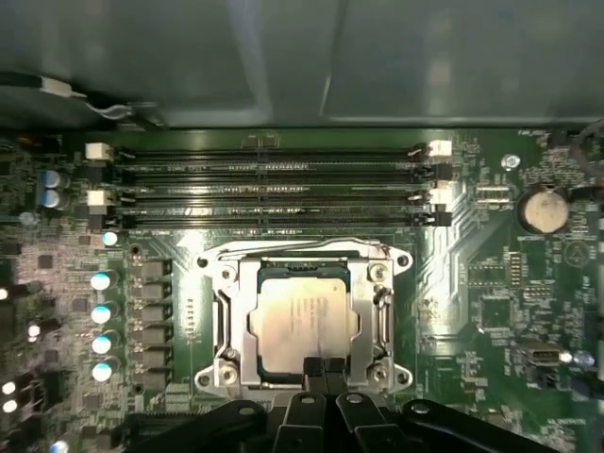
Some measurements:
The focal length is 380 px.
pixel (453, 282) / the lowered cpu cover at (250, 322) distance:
9.7 cm
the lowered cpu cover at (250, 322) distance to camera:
17.1 cm
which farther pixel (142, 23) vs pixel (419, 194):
pixel (419, 194)
